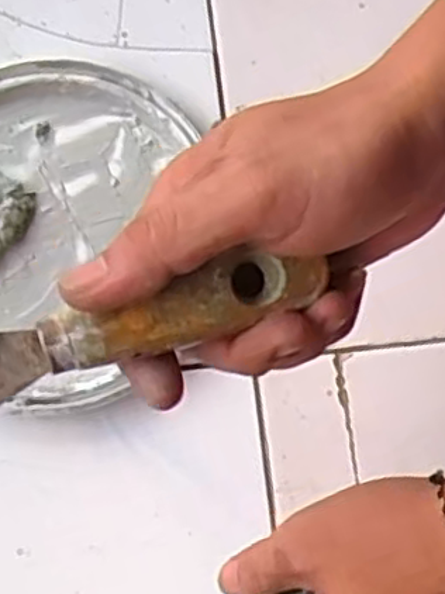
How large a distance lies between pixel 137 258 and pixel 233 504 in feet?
0.68

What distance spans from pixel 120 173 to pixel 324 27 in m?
0.14

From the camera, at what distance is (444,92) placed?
23.9 cm

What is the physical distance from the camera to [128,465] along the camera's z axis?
39.9 centimetres

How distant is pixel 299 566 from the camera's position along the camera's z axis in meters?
0.31

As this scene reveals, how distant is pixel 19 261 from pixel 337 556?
212mm

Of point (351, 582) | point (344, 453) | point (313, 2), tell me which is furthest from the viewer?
point (313, 2)

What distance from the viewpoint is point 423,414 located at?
1.376 feet

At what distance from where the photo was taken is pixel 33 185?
16.68 inches

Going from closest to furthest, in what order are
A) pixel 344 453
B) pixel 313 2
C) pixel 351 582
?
pixel 351 582 < pixel 344 453 < pixel 313 2

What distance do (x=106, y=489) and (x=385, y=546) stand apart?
149 mm

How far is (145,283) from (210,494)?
19.8 centimetres

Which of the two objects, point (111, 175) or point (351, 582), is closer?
point (351, 582)

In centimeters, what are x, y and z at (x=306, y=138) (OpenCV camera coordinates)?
(2.3, -4.3, 22.5)

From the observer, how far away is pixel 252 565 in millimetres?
328

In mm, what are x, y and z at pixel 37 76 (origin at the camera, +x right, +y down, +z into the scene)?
(-97, -116, 431)

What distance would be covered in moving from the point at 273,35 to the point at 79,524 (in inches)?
10.65

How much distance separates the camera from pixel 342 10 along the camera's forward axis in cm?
45.7

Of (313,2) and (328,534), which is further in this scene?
(313,2)

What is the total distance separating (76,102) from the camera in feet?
1.41

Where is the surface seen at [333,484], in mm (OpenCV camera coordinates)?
(53, 89, 409)

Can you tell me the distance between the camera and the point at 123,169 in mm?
427
